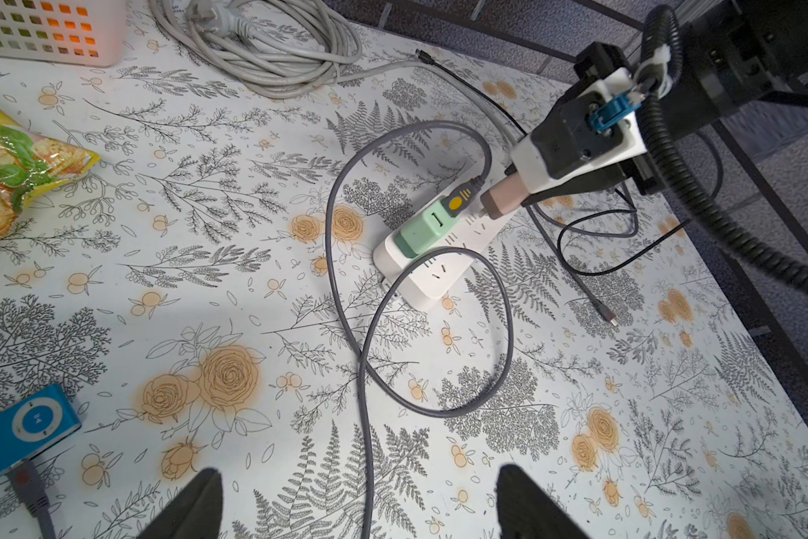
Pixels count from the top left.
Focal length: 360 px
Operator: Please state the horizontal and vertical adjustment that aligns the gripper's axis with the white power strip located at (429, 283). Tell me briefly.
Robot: Go 0.068 m right and 0.064 m down.
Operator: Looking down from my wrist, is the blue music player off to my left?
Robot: yep
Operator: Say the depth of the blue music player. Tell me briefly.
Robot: Its depth is about 0.200 m.
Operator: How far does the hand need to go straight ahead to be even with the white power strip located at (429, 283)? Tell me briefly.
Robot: Roughly 0.227 m.
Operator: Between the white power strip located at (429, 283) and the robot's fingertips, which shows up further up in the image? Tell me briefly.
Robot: In the image, the white power strip located at (429, 283) appears further up.
